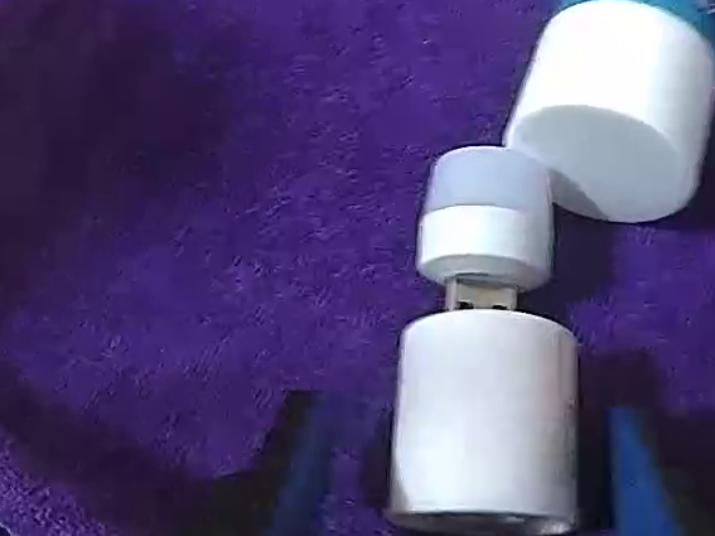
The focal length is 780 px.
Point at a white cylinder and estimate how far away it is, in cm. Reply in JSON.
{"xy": [487, 380], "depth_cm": 11.2}
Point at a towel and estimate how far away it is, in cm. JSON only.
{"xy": [136, 208], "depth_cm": 16.4}
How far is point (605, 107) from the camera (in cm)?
12.6
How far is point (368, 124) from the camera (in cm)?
17.0
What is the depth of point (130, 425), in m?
0.14
